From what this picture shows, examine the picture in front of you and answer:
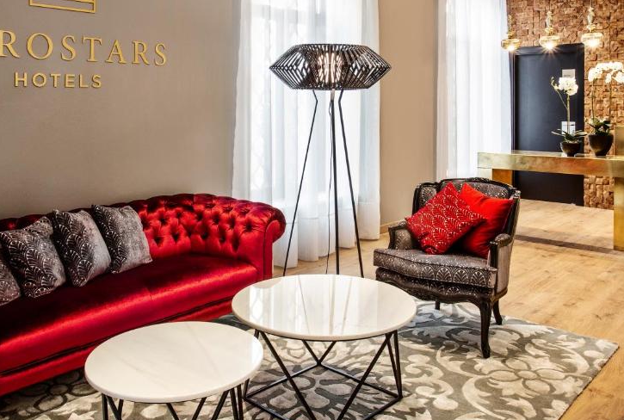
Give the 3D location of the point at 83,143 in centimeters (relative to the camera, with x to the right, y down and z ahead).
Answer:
(-146, -43, 379)

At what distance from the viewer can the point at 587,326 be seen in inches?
154

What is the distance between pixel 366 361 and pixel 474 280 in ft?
2.45

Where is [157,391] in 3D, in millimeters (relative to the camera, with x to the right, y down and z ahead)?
(-498, 580, 1953)

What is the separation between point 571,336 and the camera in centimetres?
372

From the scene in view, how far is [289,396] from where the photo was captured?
2905 millimetres

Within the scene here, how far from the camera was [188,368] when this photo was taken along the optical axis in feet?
6.97

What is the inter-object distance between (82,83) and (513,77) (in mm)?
6895

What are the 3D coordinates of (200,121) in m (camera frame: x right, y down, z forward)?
(-0.84, -0.66, 4.48)

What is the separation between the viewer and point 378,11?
6136 millimetres

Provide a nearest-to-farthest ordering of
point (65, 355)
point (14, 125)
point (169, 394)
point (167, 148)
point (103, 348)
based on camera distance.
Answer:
point (169, 394), point (103, 348), point (65, 355), point (14, 125), point (167, 148)

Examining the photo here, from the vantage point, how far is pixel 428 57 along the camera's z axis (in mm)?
6988

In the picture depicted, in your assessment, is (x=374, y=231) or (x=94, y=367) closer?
(x=94, y=367)

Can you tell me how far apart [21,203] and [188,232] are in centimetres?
105

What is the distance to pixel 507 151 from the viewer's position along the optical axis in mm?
8512

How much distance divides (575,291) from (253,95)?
288 centimetres

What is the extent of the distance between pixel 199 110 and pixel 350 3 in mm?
2123

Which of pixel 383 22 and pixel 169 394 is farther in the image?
pixel 383 22

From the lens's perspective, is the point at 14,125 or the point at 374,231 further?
the point at 374,231

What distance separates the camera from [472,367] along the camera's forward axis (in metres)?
3.28

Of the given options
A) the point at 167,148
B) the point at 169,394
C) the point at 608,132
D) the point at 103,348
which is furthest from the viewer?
the point at 608,132

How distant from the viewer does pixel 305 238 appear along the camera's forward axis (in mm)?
5330

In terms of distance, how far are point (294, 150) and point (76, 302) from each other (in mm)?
2635
